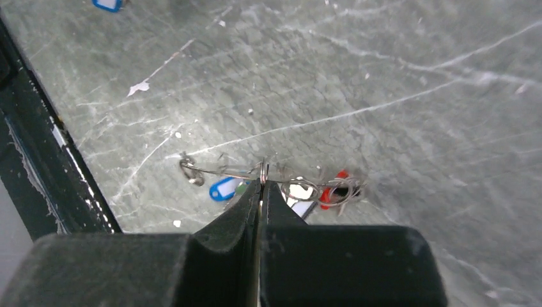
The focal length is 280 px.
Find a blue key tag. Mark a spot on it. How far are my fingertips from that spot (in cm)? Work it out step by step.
Where the fingertips would meet: at (265, 187), depth ~ 14.9 cm
Blue key tag: at (222, 188), depth ~ 32.1 cm
Ahead = object depth - fingertip depth = 32.1 - 14.9 = 17.2 cm
Right of the fingertips ~ -5.6 cm
Down from the fingertips ~ 2.4 cm
Total distance = sqrt(ahead**2 + right**2 + down**2) = sqrt(17.2**2 + (-5.6)**2 + 2.4**2) = 18.2 cm
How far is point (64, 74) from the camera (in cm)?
37.7
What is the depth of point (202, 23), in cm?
33.2
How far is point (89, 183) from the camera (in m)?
0.37
